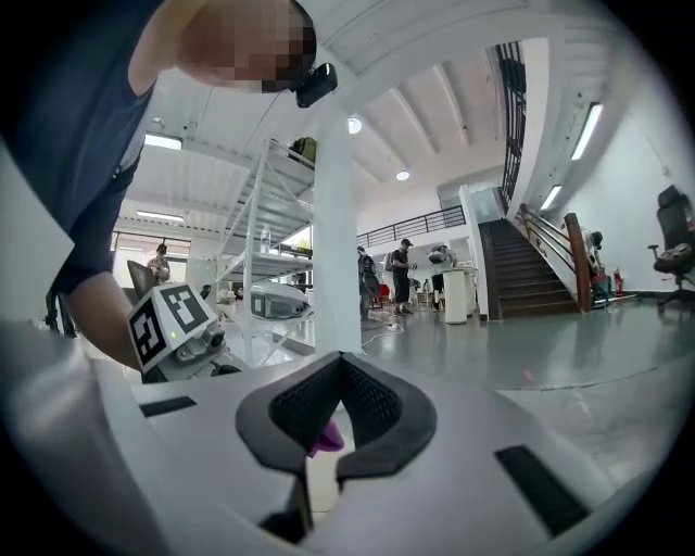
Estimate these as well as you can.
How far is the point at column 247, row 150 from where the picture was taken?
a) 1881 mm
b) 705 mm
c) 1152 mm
a
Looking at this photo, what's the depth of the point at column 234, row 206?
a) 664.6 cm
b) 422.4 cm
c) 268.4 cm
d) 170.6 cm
d
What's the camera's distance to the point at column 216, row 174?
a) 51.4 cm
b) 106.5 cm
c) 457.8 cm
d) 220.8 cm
d
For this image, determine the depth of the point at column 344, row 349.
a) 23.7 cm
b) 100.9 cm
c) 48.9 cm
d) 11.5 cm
b
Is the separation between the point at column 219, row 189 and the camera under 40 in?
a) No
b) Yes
a
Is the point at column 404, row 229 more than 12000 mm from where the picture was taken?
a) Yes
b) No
b
